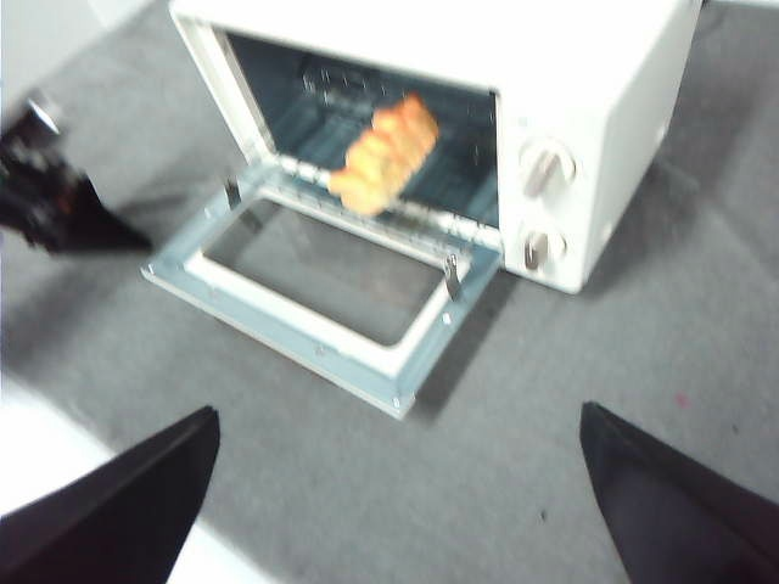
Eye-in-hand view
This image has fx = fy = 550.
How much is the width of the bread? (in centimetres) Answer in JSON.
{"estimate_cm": 5.1}

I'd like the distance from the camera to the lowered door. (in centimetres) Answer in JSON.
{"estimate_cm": 44.9}

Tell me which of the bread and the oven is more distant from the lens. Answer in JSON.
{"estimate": "bread"}

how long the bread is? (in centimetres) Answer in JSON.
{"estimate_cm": 10.7}

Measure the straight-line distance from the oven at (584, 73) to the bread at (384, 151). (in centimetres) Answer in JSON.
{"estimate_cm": 16.3}

